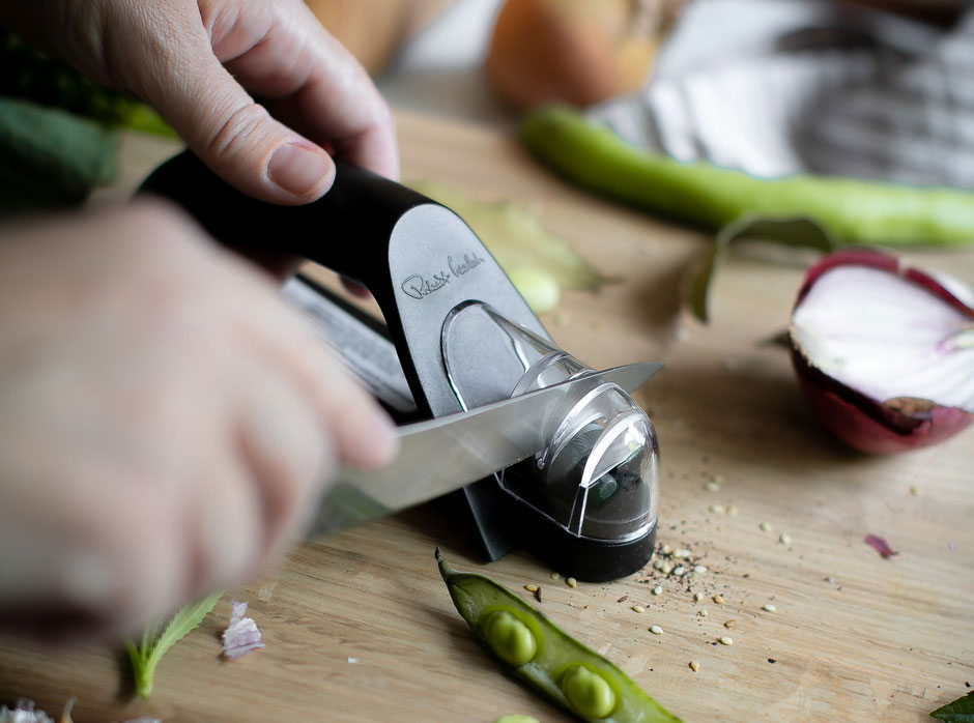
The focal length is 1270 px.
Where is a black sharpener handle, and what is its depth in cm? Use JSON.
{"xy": [296, 227], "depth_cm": 39.8}
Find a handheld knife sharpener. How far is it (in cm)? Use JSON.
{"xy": [457, 358], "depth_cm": 37.1}
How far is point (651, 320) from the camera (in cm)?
49.6
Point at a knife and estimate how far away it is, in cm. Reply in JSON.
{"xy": [461, 449], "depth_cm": 33.1}
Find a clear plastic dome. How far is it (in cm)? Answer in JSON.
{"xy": [579, 429], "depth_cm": 35.3}
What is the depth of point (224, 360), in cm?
24.6
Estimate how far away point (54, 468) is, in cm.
23.0
